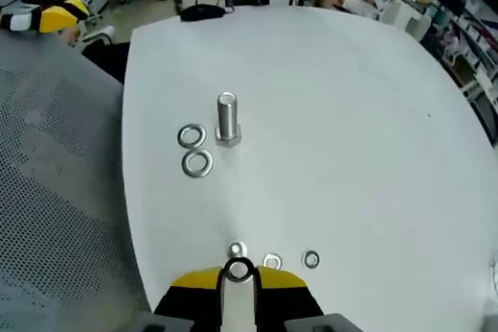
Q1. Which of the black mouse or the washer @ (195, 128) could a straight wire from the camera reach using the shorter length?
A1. the washer

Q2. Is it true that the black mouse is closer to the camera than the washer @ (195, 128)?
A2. no

